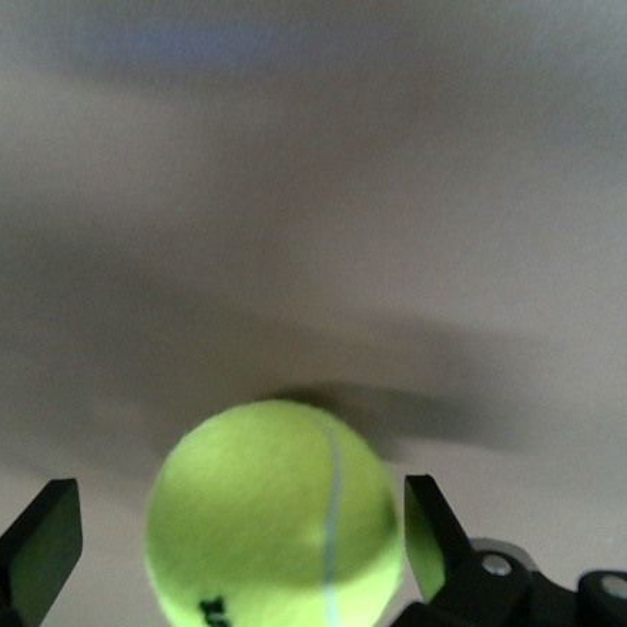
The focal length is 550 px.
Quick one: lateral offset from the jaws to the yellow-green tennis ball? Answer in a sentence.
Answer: That's 0.009 m right.
